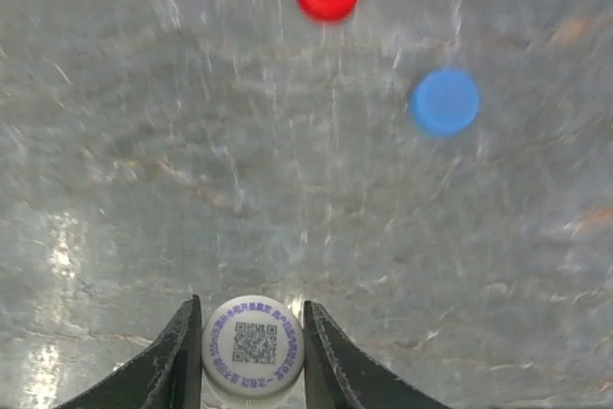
<question>With y measured downward from the top of the image, whose center has the lower y number, the blue cap seen at [444, 99] or the white cap seen at [252, 343]?</question>
<answer>the blue cap</answer>
<question>Would it be correct to say the blue cap seen at [444, 99] sits farther from the lens than the white cap seen at [252, 343]?</question>
<answer>yes</answer>
<question>A pointer held at the blue cap seen at [444, 99] should indicate the white cap seen at [252, 343]. Which way in the image does it aim horizontally, left or right?</question>
<answer>left</answer>
<question>If a robot misplaced the white cap seen at [252, 343] onto the blue cap seen at [444, 99]'s location, which direction in the image fixes it, right or left?</question>
<answer>left</answer>
